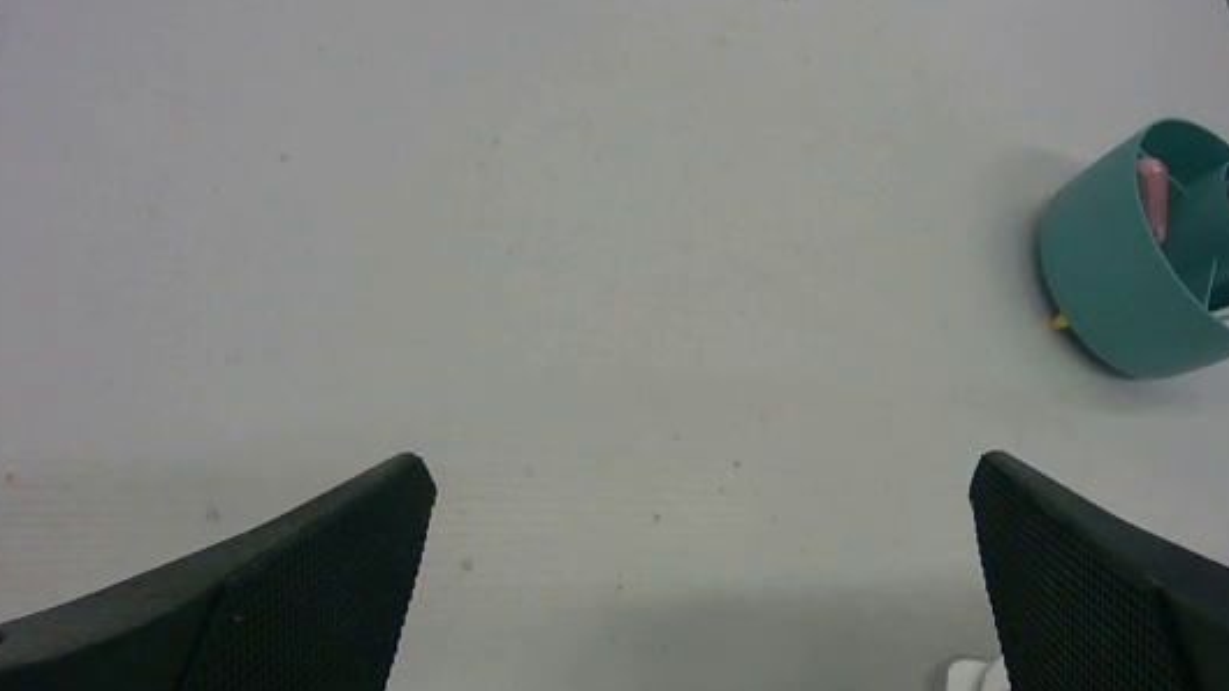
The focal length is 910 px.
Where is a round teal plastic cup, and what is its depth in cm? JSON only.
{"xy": [1135, 307], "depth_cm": 52.1}
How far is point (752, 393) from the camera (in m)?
0.451
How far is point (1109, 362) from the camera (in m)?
0.564
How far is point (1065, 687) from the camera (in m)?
0.112
